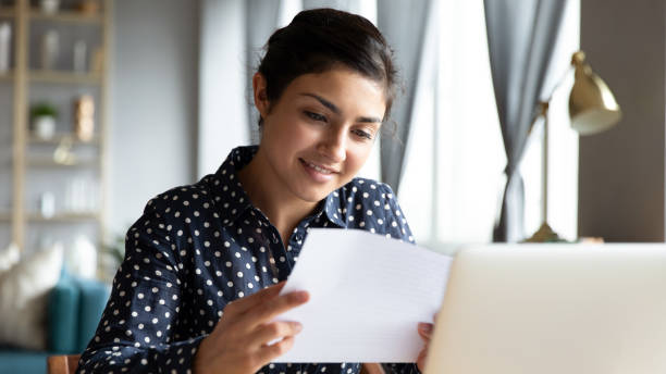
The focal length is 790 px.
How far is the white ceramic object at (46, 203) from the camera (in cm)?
606.2
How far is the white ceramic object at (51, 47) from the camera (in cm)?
603.9
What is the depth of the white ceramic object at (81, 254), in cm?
568.4
